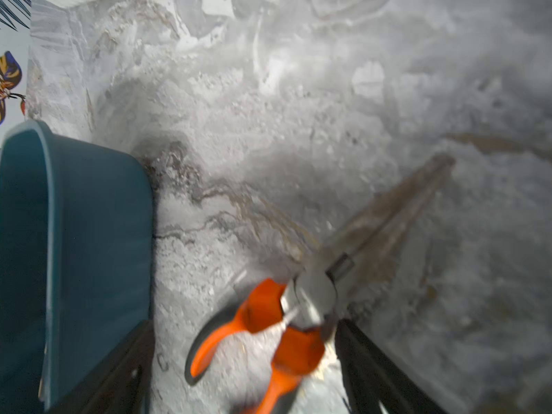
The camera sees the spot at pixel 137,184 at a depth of 15.0 centimeters.
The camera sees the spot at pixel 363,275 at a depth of 9.8 centimeters.
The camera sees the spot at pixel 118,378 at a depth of 6.3 centimeters.
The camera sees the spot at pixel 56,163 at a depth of 10.9 centimeters.
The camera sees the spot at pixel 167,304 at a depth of 15.8 centimeters.
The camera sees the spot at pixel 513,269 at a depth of 7.9 centimeters.
